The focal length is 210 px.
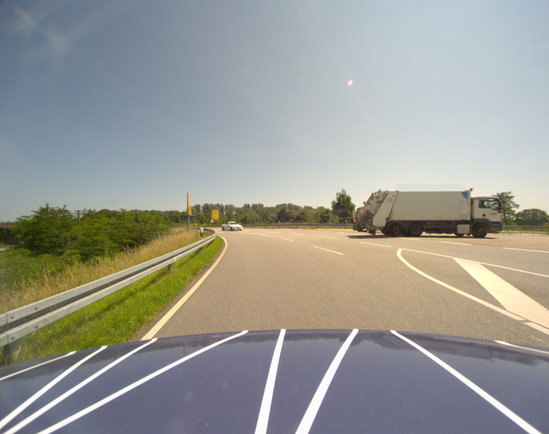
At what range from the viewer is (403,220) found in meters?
15.2

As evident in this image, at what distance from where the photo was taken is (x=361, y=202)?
18271 mm

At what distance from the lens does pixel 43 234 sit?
46195 millimetres

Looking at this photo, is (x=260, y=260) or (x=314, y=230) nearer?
(x=260, y=260)

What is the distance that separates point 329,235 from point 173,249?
45.1 feet

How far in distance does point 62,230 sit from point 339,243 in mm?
53502

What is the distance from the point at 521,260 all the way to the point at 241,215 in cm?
6928

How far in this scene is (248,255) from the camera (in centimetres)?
1054

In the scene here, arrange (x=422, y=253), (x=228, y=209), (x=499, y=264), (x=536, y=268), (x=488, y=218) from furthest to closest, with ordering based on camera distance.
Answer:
(x=228, y=209)
(x=488, y=218)
(x=422, y=253)
(x=499, y=264)
(x=536, y=268)

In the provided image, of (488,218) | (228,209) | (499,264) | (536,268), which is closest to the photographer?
(536,268)

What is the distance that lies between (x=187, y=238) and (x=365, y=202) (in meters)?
13.5

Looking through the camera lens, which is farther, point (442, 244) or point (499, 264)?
point (442, 244)

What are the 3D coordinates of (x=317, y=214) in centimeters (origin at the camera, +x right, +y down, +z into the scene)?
(969, -41, 4766)

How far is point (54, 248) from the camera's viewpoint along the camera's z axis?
4265 centimetres

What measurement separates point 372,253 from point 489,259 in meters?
3.86

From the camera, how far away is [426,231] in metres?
17.2

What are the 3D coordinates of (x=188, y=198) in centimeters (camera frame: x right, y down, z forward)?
(-765, -164, 1949)

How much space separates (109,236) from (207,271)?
18.0 meters

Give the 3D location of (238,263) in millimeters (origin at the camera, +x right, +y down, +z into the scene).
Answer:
(-1436, 1865, 8609)

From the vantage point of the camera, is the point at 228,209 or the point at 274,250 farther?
the point at 228,209

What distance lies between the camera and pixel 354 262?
7.72 meters

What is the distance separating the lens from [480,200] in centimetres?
1440

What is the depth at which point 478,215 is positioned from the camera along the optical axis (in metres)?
14.3
